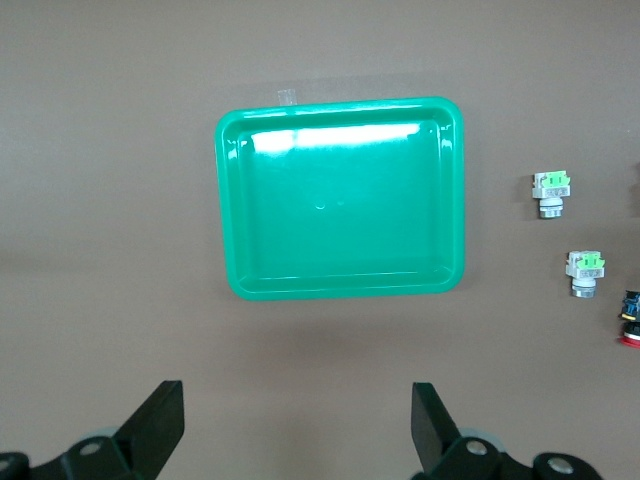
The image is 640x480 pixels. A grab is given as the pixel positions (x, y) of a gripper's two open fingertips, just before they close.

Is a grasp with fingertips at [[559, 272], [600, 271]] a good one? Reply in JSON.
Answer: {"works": true}

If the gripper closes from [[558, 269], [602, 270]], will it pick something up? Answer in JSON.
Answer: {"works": true}

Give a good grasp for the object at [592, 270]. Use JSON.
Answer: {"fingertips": [[576, 302], [580, 241]]}

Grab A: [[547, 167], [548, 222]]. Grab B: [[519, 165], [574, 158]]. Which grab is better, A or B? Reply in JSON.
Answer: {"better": "A", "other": "misses"}

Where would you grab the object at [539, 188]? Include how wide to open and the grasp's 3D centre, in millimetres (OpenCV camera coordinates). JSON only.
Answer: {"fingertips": [[522, 196], [571, 192]], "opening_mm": 68, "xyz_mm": [313, -70, 538]}

